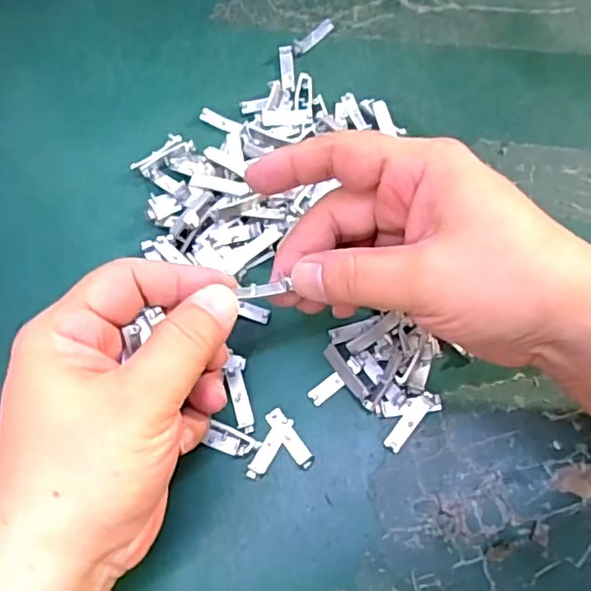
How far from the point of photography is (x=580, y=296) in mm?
201

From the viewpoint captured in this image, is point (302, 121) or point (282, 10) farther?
point (282, 10)

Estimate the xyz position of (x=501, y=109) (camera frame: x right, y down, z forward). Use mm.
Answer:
(110, -100, 332)

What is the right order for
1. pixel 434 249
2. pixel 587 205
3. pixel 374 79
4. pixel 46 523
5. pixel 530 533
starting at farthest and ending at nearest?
1. pixel 374 79
2. pixel 587 205
3. pixel 530 533
4. pixel 434 249
5. pixel 46 523

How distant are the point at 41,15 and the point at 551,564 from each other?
0.390 meters

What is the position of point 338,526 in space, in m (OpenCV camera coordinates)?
(0.018, 0.095, 0.257)

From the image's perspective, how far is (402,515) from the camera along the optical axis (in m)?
0.258

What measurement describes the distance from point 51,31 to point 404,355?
276 mm

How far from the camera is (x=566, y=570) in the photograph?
24.8cm

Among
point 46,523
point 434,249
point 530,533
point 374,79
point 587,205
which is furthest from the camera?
point 374,79

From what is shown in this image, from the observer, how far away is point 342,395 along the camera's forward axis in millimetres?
275

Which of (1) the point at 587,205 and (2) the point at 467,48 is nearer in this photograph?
(1) the point at 587,205

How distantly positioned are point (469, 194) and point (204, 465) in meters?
0.154

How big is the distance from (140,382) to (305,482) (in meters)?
0.102

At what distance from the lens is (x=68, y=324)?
208 mm

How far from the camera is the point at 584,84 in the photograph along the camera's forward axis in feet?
1.106

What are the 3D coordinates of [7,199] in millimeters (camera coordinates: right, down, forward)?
(-148, -49, 319)

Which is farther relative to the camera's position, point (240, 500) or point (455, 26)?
point (455, 26)

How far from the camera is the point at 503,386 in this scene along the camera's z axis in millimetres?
278

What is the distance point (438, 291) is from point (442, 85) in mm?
182

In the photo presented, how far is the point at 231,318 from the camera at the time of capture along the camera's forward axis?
0.724 feet

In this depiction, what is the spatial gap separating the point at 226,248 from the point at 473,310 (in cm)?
13.2

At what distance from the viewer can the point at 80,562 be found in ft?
0.605
